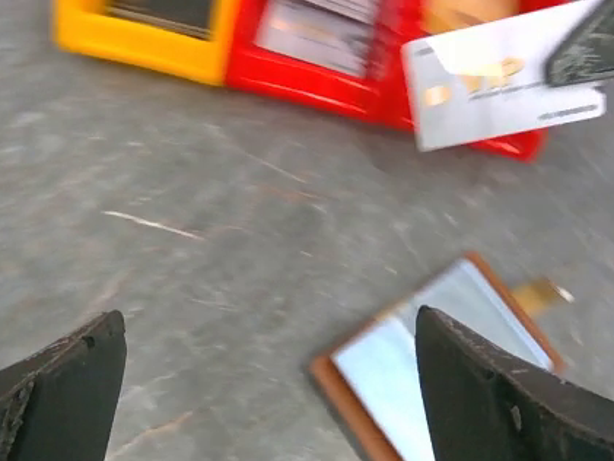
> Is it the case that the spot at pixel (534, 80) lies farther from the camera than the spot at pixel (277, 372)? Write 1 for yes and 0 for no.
0
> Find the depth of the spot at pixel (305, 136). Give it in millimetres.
447
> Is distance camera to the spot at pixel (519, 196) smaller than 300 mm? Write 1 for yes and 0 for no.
0
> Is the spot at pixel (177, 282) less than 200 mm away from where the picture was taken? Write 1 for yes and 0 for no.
0
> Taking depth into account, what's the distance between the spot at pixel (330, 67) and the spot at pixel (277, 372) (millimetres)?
247
